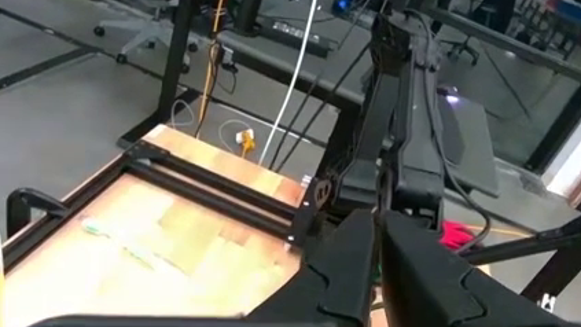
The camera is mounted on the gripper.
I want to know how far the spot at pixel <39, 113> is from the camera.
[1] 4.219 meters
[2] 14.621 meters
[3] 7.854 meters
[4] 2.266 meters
4
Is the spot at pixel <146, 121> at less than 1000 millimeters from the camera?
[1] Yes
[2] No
2
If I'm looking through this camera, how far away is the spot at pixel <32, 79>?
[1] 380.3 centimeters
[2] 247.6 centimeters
2
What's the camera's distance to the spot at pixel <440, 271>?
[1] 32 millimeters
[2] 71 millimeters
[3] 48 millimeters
2
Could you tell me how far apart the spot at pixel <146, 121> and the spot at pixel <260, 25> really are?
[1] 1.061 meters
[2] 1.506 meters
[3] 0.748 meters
2
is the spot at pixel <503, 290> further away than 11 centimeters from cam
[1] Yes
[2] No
2
